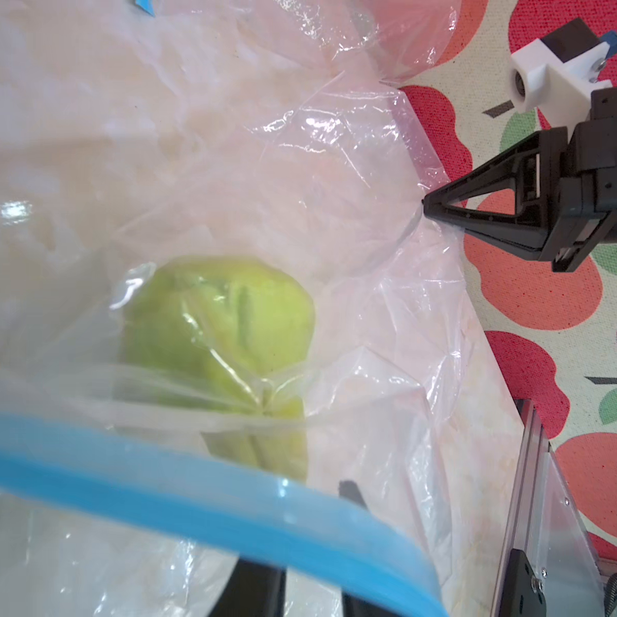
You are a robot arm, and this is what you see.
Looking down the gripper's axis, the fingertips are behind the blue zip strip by 1.3 cm.
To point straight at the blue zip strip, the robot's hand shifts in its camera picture down.
